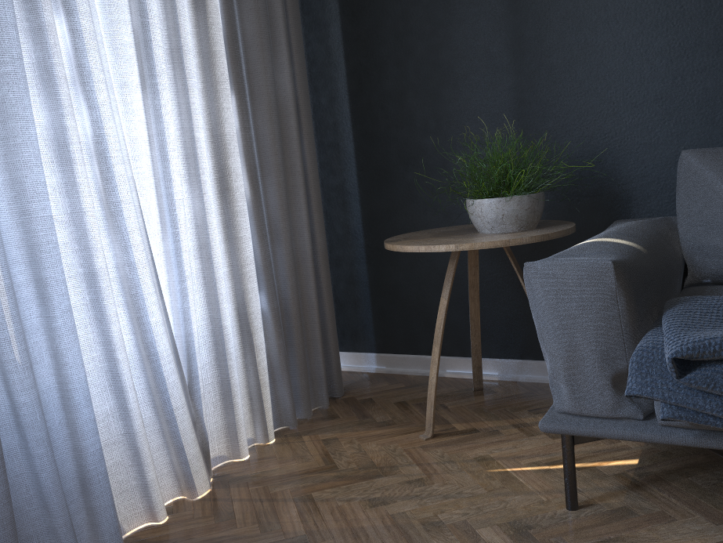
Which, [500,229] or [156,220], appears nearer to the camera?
[156,220]

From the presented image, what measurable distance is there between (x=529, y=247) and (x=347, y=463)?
104cm

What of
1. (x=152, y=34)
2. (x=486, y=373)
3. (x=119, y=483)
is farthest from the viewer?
(x=486, y=373)

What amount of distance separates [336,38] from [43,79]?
4.69ft

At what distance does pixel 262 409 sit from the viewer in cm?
222

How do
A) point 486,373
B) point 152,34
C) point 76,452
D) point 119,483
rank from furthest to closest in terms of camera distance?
point 486,373 > point 152,34 > point 119,483 > point 76,452

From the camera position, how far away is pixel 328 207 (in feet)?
9.54

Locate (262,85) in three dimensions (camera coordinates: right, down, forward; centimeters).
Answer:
(-32, -61, 227)

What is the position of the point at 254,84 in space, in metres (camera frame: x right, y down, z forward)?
(-0.35, -0.61, 2.28)

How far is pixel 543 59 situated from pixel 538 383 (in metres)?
1.15

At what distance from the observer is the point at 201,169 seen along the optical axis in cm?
200

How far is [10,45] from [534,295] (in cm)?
128

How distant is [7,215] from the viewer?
1.51 meters

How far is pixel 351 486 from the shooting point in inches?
73.8

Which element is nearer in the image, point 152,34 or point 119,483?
point 119,483

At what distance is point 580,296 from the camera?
5.09ft

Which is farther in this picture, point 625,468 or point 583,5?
point 583,5

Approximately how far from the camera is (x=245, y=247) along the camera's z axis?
216 cm

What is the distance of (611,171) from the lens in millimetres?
2335

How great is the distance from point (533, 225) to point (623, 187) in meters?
0.46

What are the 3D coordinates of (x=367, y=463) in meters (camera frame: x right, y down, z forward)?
(0.02, 0.56, 2.01)

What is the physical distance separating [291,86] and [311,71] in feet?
1.65

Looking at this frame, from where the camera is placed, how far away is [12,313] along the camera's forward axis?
1468 millimetres
